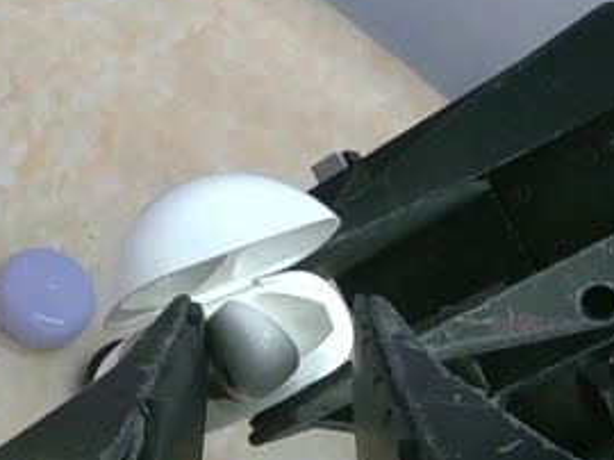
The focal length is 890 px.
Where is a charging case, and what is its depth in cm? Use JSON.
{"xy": [221, 237], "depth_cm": 14.9}
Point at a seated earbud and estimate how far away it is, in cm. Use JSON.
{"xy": [255, 356], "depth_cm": 14.8}
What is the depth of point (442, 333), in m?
0.179
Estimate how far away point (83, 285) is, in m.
0.432
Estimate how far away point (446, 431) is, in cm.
8.9
